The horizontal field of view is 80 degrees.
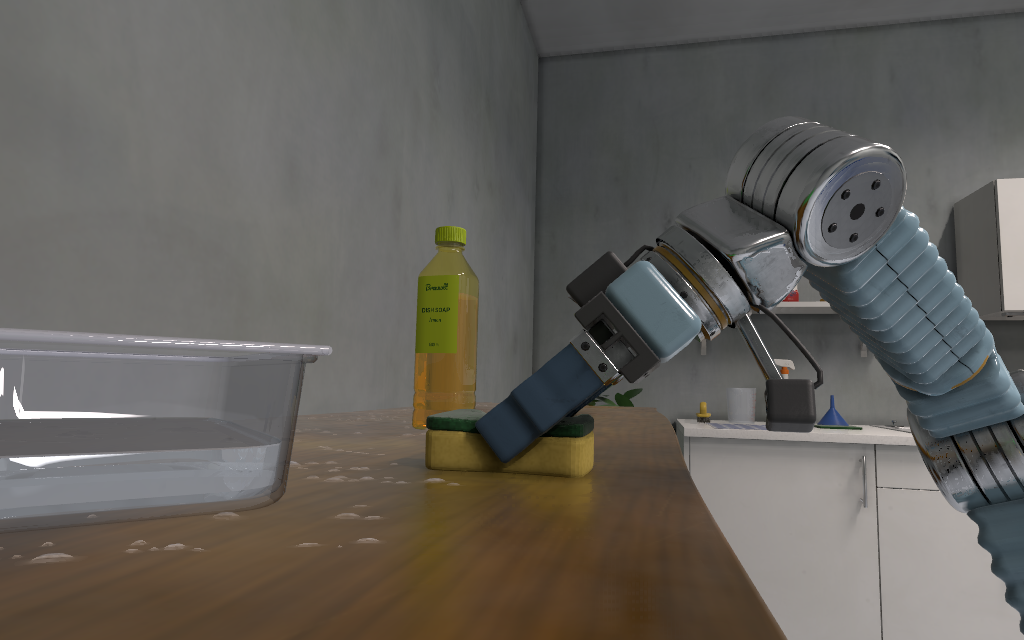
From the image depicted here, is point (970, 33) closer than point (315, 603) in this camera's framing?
No

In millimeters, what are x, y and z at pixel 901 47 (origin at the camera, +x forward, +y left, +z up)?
(2724, -1741, 1218)

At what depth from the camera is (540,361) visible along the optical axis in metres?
2.927

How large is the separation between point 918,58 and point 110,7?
3149 mm

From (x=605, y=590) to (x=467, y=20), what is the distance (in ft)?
6.555

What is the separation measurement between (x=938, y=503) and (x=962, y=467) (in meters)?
1.916

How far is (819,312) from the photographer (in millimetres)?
2633

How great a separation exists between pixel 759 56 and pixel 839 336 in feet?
4.424

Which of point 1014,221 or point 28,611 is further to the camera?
point 1014,221

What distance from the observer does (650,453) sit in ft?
1.562

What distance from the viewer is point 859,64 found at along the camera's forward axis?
2.755 meters

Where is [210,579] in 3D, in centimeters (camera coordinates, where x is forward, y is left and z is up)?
(15.6, 7.7, -6.7)

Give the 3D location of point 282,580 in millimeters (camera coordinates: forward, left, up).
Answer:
(157, 59, -67)

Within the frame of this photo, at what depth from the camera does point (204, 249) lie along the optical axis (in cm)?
76.7

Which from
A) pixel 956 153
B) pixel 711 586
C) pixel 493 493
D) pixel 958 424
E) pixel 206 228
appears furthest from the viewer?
pixel 956 153

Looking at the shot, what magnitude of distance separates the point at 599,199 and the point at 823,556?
176.0 centimetres

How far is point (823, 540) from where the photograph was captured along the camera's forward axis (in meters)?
2.063

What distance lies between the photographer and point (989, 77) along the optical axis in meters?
2.633

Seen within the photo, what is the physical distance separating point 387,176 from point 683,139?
1996 millimetres

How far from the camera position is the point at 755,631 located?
0.131 meters

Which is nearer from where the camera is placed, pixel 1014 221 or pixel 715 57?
pixel 1014 221

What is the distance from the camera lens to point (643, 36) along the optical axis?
9.469ft

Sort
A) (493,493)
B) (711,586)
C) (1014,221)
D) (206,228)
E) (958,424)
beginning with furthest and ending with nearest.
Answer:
1. (1014,221)
2. (206,228)
3. (958,424)
4. (493,493)
5. (711,586)
